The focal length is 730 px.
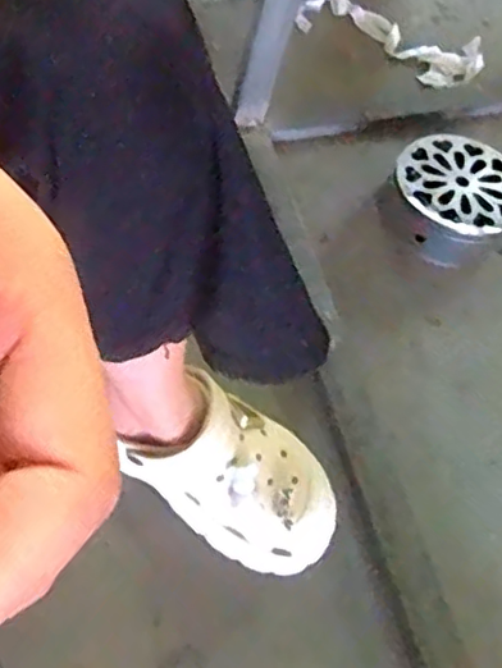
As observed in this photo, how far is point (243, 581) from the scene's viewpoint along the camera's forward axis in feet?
2.210

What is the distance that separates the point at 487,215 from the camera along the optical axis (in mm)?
784

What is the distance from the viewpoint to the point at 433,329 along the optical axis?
2.592 ft

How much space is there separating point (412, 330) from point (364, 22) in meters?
0.440

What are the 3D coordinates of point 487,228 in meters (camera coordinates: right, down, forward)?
(0.236, -0.114, 0.779)

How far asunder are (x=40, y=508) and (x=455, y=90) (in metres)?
0.924

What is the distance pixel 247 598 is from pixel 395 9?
78.4 centimetres

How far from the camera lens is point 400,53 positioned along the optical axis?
0.945 meters

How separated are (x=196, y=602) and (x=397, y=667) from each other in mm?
166

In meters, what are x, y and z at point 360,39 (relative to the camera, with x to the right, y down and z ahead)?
(0.146, -0.396, 0.951)

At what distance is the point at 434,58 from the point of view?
36.87 inches

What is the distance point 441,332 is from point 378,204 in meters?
0.154

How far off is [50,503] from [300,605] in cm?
59.2

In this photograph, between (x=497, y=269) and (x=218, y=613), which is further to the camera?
(x=497, y=269)

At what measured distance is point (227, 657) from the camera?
0.644 meters

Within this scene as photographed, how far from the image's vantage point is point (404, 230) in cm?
82.4

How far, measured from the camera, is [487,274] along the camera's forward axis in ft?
2.725

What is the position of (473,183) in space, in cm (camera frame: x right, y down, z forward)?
(23.3, -16.6, 80.4)

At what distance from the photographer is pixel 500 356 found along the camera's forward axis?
2.592 ft
